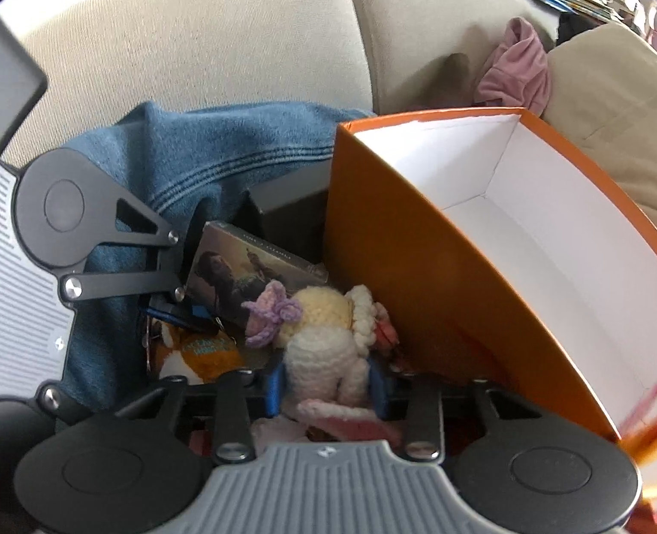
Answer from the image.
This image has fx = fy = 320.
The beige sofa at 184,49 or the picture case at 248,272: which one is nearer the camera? the picture case
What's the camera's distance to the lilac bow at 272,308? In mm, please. 159 mm
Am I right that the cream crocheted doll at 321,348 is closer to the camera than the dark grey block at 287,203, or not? yes
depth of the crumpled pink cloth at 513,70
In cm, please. 35.5 cm
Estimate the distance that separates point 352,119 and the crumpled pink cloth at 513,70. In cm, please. 30.9 cm
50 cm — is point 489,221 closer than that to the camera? yes
